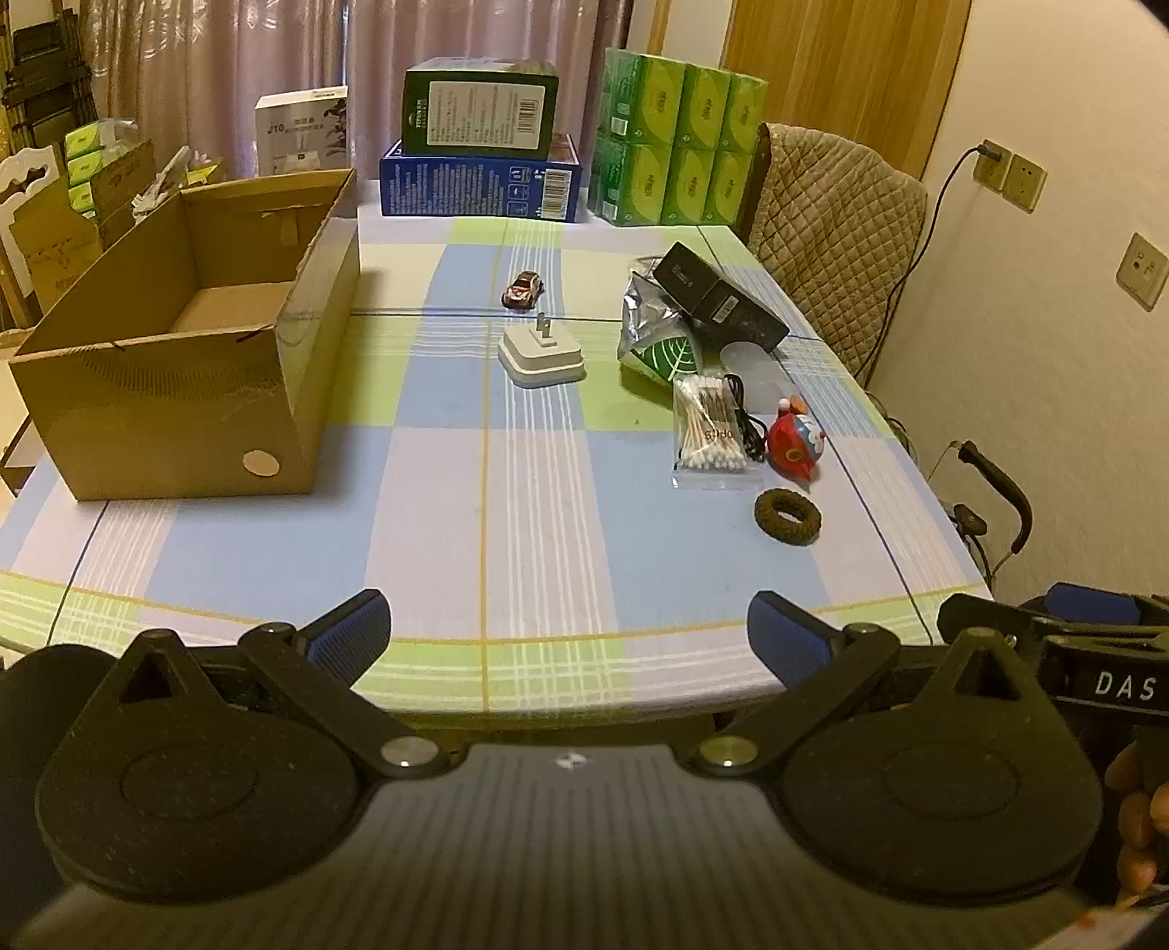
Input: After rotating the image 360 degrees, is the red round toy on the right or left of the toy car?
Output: right
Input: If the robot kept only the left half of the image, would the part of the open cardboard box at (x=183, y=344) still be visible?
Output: yes
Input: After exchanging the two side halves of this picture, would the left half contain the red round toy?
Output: yes
